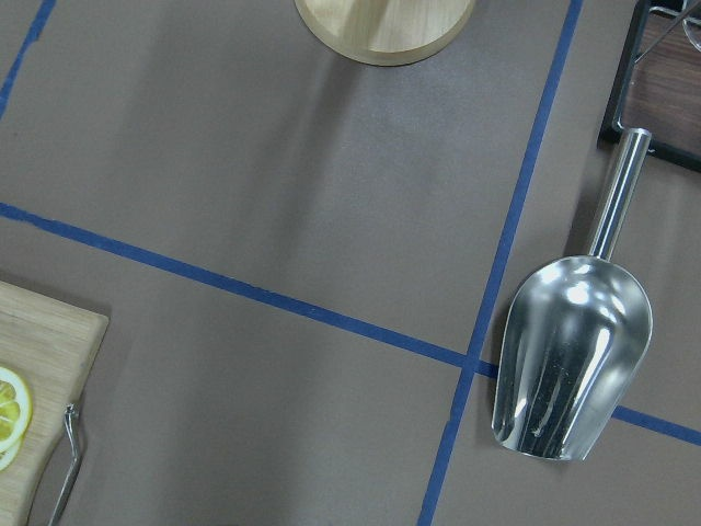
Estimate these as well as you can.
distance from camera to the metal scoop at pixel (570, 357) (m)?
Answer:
About 0.340 m.
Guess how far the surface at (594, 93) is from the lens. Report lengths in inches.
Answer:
I'd estimate 15.9 in.
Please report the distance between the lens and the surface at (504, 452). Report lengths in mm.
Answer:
I'd estimate 365 mm.
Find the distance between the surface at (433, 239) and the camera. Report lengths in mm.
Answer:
Approximately 382 mm.
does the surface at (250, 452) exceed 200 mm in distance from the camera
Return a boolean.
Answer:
True
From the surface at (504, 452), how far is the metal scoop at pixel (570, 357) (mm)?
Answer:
I get 85 mm.
